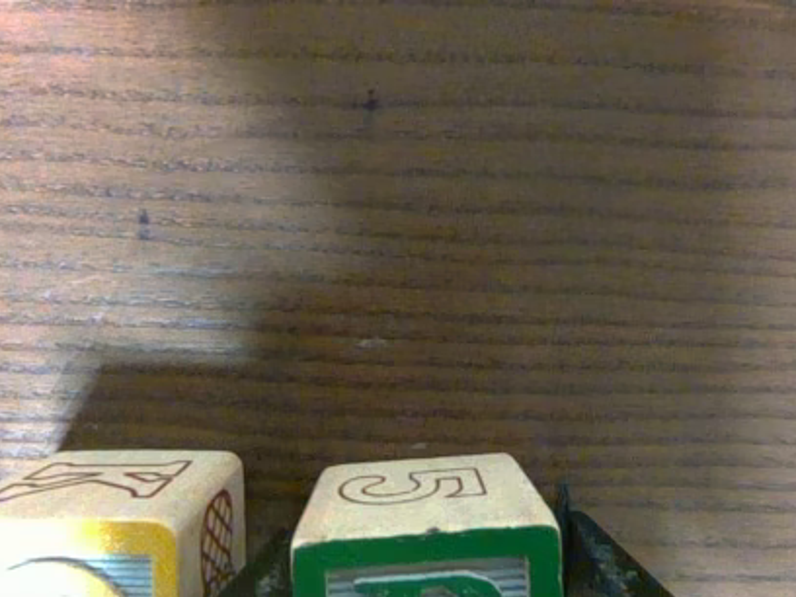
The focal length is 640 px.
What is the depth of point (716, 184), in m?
0.10
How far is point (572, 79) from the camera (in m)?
0.10
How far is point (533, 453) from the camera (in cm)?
10.0
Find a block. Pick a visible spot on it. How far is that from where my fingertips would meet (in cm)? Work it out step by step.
Where the fingertips would meet: at (418, 581), depth: about 9.5 cm
Block: at (428, 582), depth: about 7.0 cm
Ahead = object depth - fingertip depth = 7.0 - 9.5 = -2.5 cm
Right of the fingertips: about 0.1 cm
Down from the fingertips: about -0.9 cm
Total distance = sqrt(ahead^2 + right^2 + down^2) = sqrt((-2.5)^2 + 0.1^2 + (-0.9)^2) = 2.7 cm
